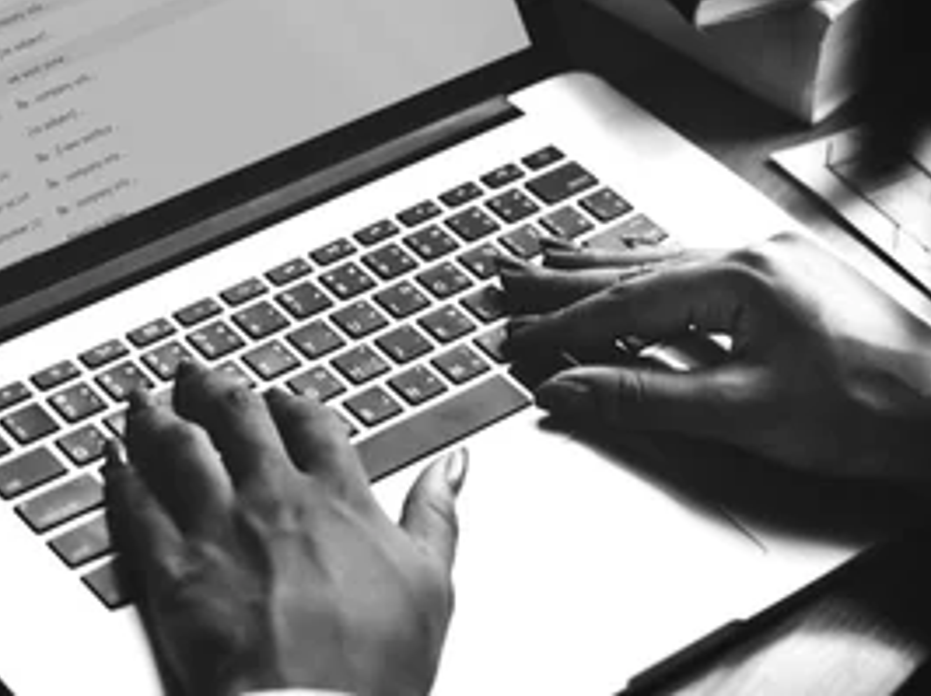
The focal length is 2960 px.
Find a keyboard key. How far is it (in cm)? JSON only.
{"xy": [439, 428], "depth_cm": 106.4}
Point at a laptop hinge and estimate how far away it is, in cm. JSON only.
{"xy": [183, 243], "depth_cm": 113.3}
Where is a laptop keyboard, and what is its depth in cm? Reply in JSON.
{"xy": [309, 344], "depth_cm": 109.2}
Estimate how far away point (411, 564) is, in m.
0.99
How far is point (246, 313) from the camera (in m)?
1.11
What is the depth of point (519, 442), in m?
1.06
